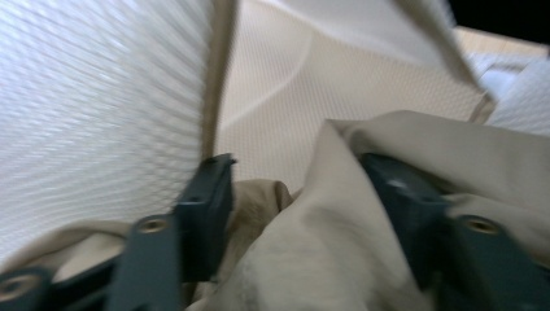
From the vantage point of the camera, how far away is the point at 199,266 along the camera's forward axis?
0.240 ft

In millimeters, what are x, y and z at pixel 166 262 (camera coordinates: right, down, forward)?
(-22, 21, 56)

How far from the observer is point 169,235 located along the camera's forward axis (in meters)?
0.063

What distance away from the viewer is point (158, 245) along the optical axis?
0.060 m

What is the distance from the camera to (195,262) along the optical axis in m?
0.073

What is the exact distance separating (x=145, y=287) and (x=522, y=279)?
2.62 inches

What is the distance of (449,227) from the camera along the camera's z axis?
0.063 metres

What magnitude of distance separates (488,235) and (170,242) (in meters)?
0.068

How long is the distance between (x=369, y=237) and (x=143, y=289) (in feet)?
0.169

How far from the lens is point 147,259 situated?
5.7 centimetres

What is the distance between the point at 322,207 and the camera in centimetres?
7.3

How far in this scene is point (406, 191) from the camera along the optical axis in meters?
0.073

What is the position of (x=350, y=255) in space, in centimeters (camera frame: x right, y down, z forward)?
(1.9, 2.4, 6.9)

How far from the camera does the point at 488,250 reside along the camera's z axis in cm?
5.5

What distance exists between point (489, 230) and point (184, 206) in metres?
0.071

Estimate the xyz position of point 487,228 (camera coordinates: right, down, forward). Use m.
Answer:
(0.047, 0.016, 0.062)
